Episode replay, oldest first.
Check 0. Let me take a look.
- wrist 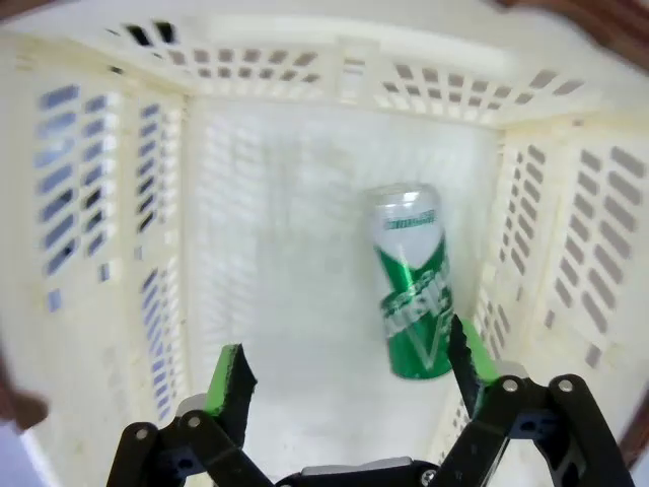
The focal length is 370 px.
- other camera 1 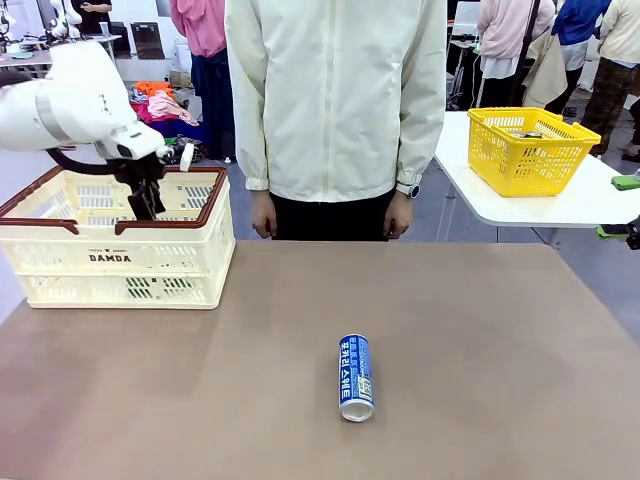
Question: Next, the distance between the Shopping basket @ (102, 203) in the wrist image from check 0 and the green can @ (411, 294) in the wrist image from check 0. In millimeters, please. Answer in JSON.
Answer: {"result_mm": 191}

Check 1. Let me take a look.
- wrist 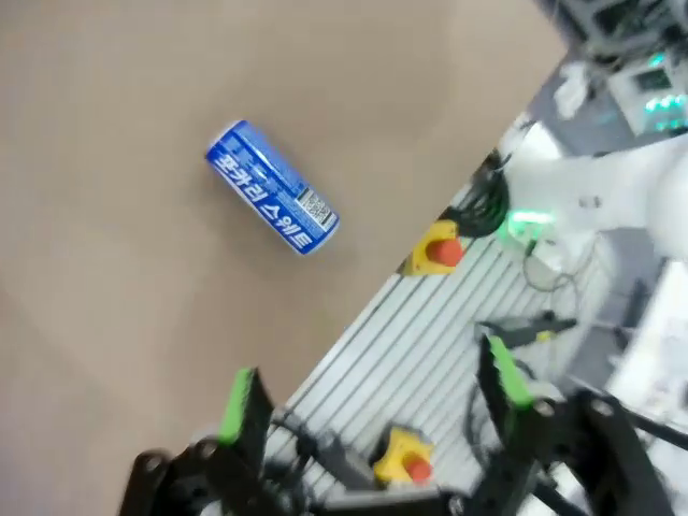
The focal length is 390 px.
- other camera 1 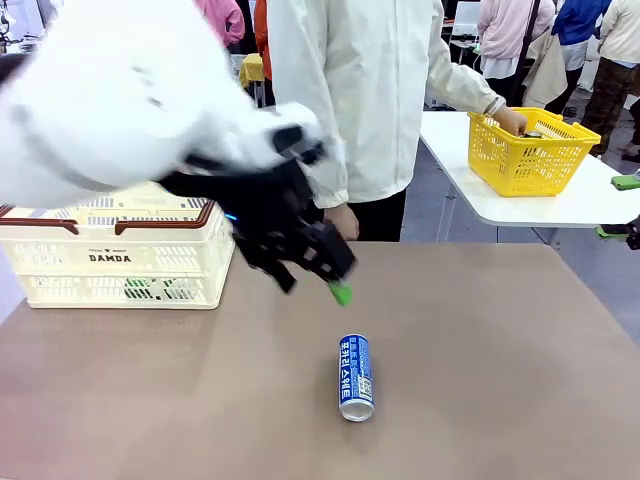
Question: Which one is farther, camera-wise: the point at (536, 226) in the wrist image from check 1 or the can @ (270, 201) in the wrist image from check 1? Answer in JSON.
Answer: {"result": "point at (536, 226) in the wrist image from check 1"}

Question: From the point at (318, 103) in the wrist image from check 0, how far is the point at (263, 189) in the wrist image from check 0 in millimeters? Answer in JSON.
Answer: {"result_mm": 73}

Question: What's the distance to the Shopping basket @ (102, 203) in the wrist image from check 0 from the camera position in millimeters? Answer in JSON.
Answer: {"result_mm": 159}

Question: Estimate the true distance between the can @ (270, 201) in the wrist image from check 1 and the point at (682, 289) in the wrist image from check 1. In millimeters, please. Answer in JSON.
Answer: {"result_mm": 993}

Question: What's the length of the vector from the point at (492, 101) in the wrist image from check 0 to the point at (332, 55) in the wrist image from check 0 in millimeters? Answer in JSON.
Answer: {"result_mm": 91}

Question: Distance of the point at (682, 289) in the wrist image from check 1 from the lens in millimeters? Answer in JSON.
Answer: {"result_mm": 712}

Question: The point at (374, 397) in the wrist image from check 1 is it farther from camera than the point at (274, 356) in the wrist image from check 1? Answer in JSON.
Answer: {"result": true}

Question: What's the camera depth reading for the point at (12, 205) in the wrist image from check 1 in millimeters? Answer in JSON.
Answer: {"result_mm": 285}

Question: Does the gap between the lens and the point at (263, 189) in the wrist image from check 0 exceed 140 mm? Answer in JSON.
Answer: {"result": true}

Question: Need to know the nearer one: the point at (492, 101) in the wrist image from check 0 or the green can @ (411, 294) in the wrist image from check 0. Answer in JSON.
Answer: {"result": "point at (492, 101) in the wrist image from check 0"}

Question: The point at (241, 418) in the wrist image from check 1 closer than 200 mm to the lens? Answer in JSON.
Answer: {"result": true}

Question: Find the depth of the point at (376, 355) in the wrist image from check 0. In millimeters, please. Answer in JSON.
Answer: {"result_mm": 294}

